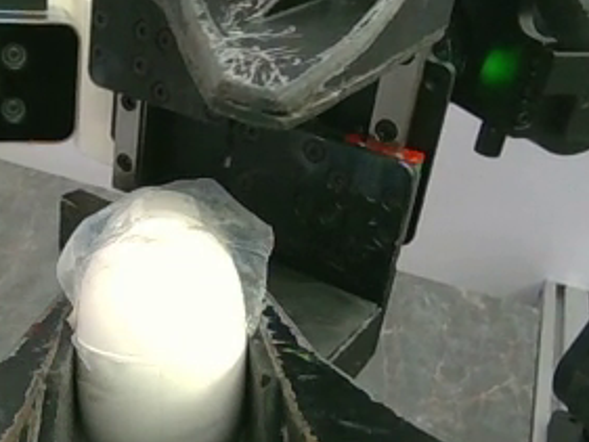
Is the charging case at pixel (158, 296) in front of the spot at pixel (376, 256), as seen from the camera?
Yep
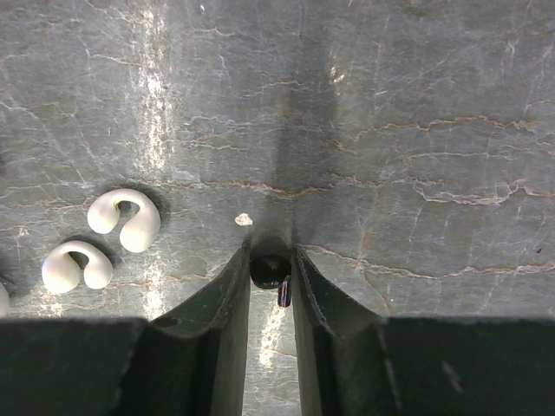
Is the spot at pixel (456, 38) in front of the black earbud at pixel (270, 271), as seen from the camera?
Yep
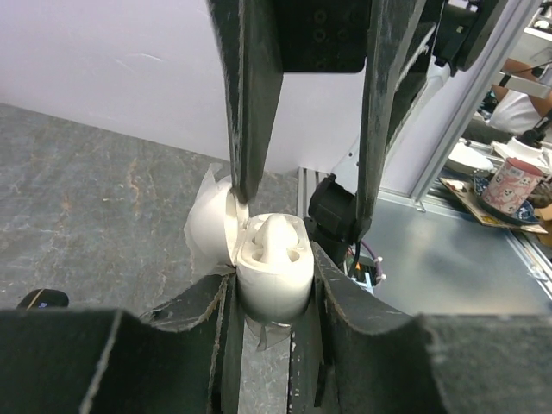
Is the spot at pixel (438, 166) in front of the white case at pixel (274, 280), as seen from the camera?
Nope
